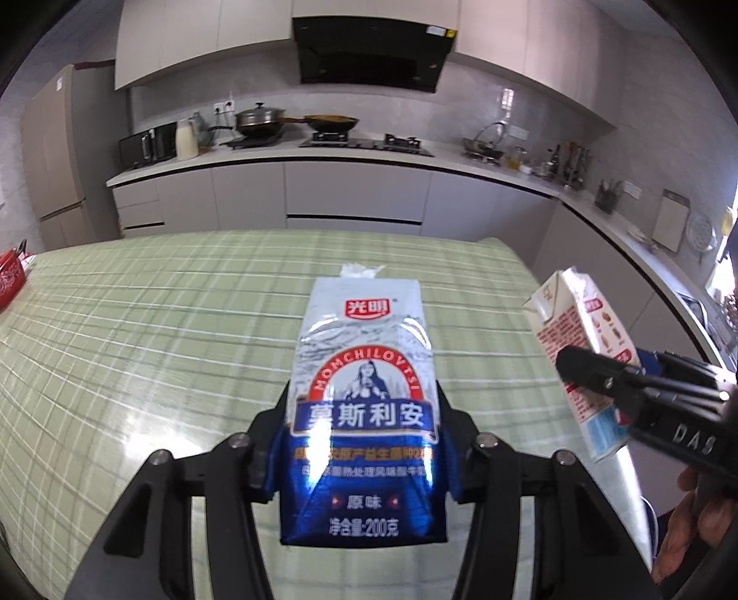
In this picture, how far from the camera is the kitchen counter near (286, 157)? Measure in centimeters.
127.4
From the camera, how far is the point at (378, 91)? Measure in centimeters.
140.1
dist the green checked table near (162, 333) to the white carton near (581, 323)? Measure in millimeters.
354
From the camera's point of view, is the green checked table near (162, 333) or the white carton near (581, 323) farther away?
green checked table
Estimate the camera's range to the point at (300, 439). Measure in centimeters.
8.0
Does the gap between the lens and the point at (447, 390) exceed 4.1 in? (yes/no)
yes
